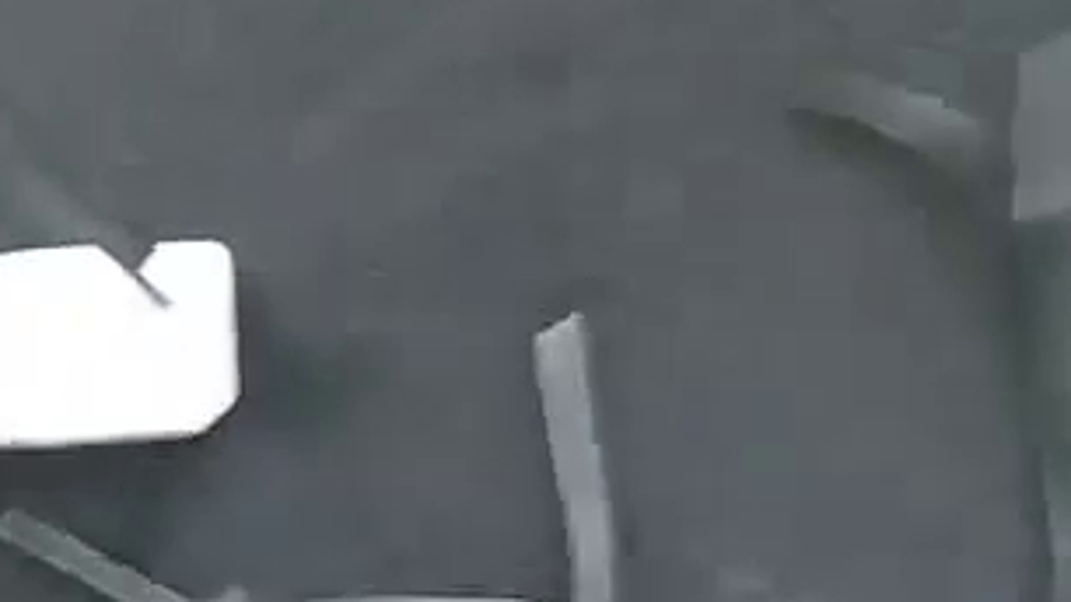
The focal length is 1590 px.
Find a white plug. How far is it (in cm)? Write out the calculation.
Position in the image: (40, 348)
Edge pixels: (57, 250), (68, 446)
Size in the image = √((68 − 57)² + (446 − 250)²) = 196 px
Real size ≈ 3.4 cm
Distance from the camera = focal length × real size ÷ size in the image = 1590 × 3.4 ÷ 196 = 27.6 cm
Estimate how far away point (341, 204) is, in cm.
30.3
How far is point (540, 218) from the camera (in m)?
0.309
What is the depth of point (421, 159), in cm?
30.5
